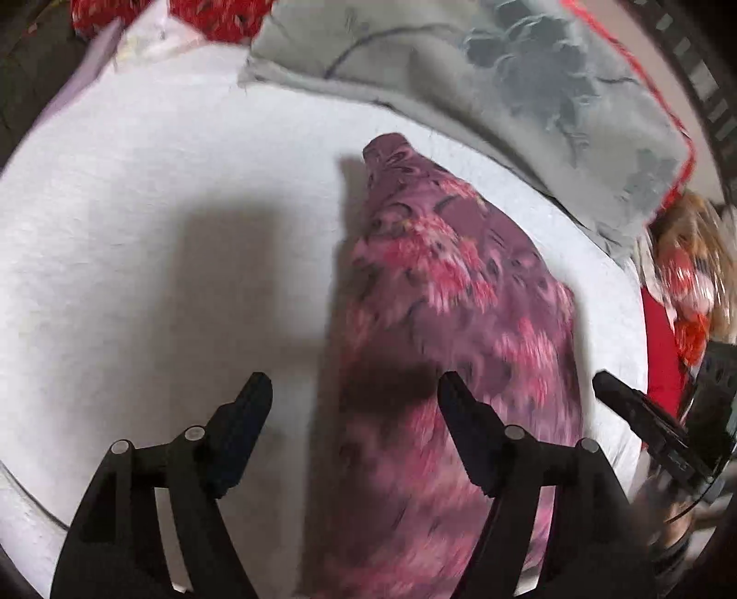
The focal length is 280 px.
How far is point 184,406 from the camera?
12.8 cm

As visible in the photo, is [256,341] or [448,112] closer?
[256,341]

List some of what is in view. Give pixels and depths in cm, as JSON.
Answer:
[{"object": "white textured bedcover", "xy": [161, 231], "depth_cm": 15.4}]

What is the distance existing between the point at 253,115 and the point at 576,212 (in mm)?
399

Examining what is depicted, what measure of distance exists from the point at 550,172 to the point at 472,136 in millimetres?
106

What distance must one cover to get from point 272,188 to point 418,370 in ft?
0.52

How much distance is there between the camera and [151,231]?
0.15 meters

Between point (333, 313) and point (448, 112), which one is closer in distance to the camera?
point (333, 313)

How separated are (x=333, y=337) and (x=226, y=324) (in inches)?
2.48

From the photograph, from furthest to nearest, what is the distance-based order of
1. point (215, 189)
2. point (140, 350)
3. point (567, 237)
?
1. point (567, 237)
2. point (215, 189)
3. point (140, 350)

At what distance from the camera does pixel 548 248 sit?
10.50 inches

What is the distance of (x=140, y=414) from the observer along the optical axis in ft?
0.38

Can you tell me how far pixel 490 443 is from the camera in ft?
0.23

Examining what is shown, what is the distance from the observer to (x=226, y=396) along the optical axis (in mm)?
137

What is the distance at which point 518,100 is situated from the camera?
19.9 cm

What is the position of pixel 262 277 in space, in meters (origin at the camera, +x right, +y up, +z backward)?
(-0.058, 0.014, -0.165)

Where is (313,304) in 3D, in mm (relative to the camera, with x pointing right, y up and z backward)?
(-26, -2, -169)

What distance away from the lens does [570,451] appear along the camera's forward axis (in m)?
0.06
